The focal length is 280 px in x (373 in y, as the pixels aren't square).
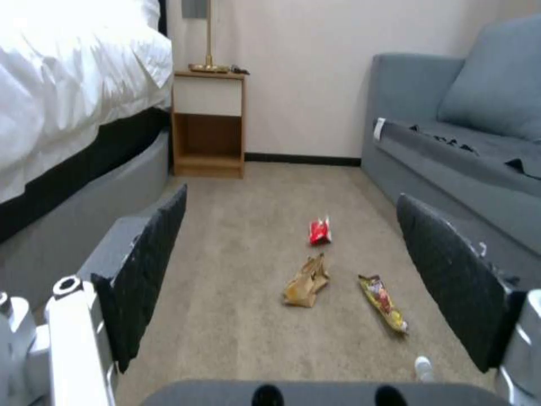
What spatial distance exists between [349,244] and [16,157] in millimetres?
991

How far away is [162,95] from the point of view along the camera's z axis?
126.3cm

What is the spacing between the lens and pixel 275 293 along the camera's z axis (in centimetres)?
82.7

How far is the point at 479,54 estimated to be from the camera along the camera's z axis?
1.498m

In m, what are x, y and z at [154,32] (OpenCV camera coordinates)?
(-0.502, -0.543, 1.175)

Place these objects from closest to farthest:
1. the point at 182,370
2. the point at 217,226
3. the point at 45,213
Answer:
the point at 182,370, the point at 45,213, the point at 217,226

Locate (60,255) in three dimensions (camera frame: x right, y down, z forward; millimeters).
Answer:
(-571, 109, 740)

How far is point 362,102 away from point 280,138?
578 mm

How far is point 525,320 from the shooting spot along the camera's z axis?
74 mm

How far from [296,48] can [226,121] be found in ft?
1.861

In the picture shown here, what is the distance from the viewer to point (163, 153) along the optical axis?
135.7 centimetres

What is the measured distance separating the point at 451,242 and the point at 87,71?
882mm

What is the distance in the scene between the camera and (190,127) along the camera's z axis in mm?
1794

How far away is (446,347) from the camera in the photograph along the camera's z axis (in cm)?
70.3

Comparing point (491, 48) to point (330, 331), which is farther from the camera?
point (491, 48)

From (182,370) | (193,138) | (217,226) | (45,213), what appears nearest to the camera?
(182,370)

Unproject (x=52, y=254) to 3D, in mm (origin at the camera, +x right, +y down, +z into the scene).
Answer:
(-571, 102, 713)

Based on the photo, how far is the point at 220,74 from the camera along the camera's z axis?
1525mm

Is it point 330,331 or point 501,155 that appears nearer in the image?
point 330,331

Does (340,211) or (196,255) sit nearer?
(196,255)

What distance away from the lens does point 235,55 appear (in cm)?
176.8

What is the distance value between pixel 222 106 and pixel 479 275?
1.510 meters

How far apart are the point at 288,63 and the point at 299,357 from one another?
4.858ft
